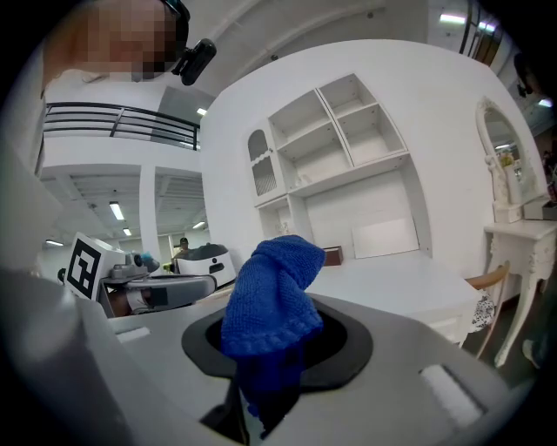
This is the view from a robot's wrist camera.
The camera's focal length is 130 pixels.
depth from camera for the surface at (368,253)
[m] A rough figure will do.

0.75 metres

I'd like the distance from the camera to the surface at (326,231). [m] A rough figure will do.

0.94 metres

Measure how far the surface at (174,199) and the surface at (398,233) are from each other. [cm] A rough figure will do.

400 centimetres

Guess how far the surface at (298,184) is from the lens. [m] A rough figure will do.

0.82 metres

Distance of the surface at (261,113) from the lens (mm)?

1173 millimetres

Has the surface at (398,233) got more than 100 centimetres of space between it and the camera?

nope

